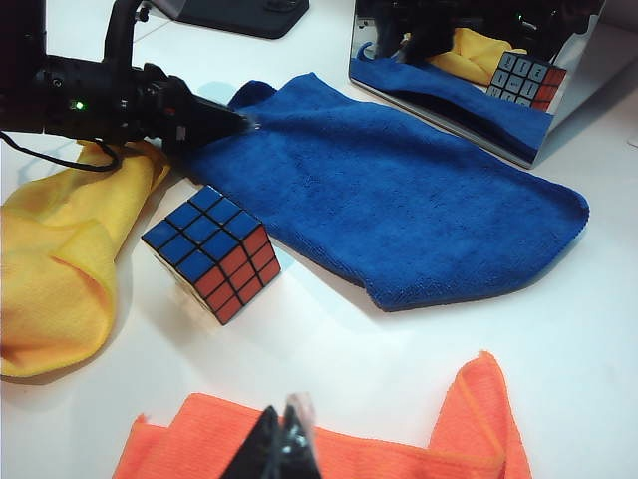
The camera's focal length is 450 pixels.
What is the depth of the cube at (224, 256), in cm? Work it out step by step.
Actual size ≈ 7.7 cm
Endpoints: (178, 207), (257, 291)
Size in pixels = sqrt((257 - 178)^2 + (291 - 207)^2) = 115 px
Depth = focal length * actual size / size in pixels = 450 * 7.7 / 115 = 30.1 cm
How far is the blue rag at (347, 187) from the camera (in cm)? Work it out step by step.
Actual size ≈ 26.1 cm
Endpoints: (236, 135), (533, 276)
Size in pixels = sqrt((533 - 236)^2 + (276 - 135)^2) = 329 px
Depth = focal length * actual size / size in pixels = 450 * 26.1 / 329 = 35.7 cm
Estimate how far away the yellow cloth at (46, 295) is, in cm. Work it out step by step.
Actual size ≈ 16.9 cm
Endpoints: (17, 376), (91, 171)
Size in pixels = sqrt((91 - 17)^2 + (376 - 171)^2) = 218 px
Depth = focal length * actual size / size in pixels = 450 * 16.9 / 218 = 34.9 cm
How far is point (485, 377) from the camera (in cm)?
25.8
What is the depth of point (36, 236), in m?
0.338
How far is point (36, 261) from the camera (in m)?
0.304
